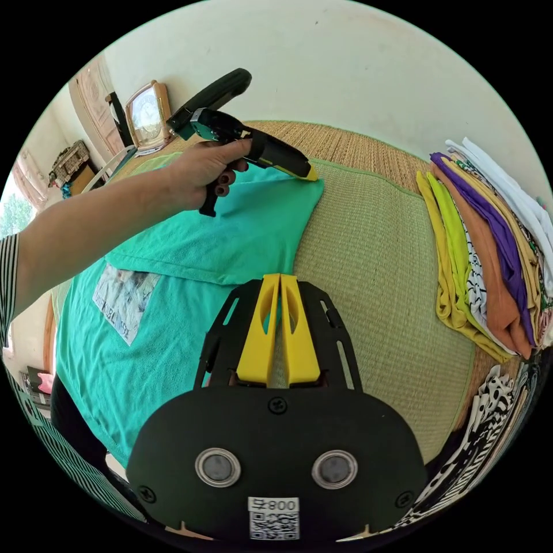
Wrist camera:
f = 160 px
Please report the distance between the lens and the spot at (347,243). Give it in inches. 9
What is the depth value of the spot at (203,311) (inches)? 8
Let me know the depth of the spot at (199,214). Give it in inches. 11
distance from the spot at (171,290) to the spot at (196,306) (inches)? 2
